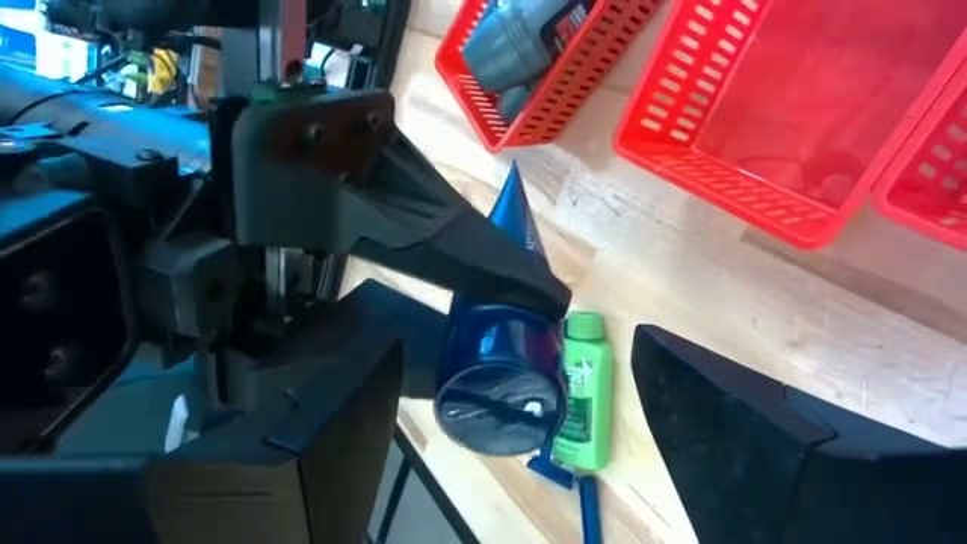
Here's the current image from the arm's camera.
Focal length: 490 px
Operator: What is the fingertip distance to the blue tube seen at column 502, row 392? Answer in m. Round it. Number only.
Robot: 0.01
